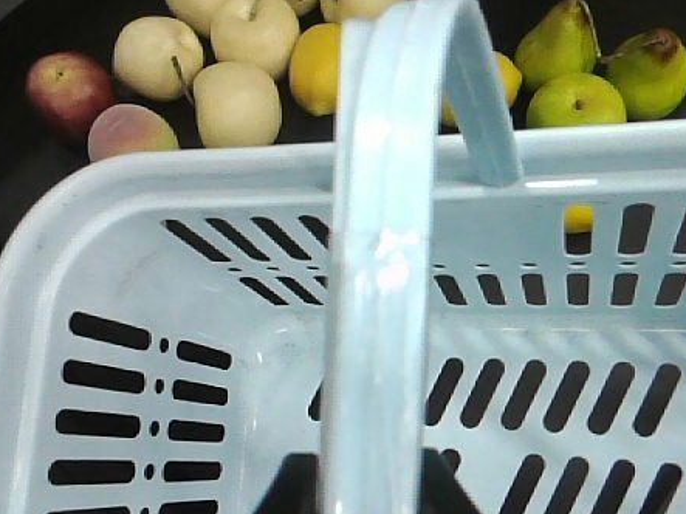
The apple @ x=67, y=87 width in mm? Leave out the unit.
68
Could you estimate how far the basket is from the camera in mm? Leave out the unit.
323
